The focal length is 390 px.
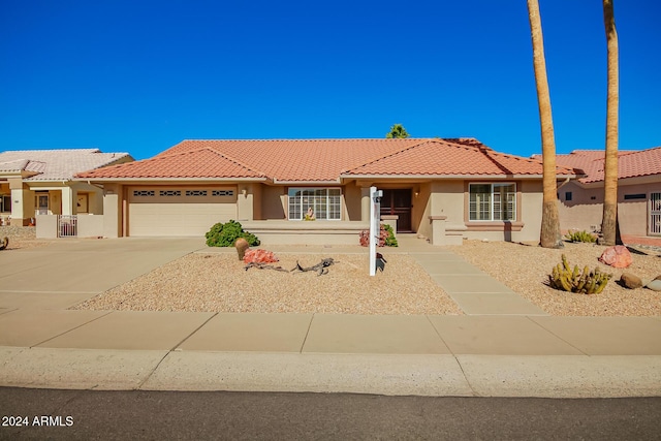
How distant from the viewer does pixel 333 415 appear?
144 inches

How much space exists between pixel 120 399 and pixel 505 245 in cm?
1395

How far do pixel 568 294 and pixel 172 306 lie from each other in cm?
778

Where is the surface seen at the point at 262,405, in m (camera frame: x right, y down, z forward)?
(-0.66, 1.82, 3.85)

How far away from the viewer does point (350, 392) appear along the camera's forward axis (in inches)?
162

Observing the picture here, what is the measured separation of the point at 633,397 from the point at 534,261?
7686mm

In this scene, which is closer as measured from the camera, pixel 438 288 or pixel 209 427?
pixel 209 427

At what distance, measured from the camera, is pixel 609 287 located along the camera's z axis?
849cm

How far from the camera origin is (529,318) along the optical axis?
6.59 meters

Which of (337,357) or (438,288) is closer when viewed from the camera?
(337,357)

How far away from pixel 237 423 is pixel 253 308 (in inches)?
144

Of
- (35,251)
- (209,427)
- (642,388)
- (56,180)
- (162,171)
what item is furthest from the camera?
(56,180)

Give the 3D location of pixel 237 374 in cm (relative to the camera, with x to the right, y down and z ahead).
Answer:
(-106, 174, 443)

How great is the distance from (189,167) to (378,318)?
13949mm

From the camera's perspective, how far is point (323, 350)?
16.4 feet

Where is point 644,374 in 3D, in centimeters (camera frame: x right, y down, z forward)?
(354, 173, 440)

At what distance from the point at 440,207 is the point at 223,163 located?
10.0 m

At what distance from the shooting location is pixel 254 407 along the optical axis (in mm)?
3805

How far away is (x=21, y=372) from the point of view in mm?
4488

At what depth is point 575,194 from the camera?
25547 mm

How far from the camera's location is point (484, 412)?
3.71 m

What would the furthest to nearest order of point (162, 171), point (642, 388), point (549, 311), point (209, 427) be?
point (162, 171), point (549, 311), point (642, 388), point (209, 427)

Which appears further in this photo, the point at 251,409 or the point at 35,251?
the point at 35,251
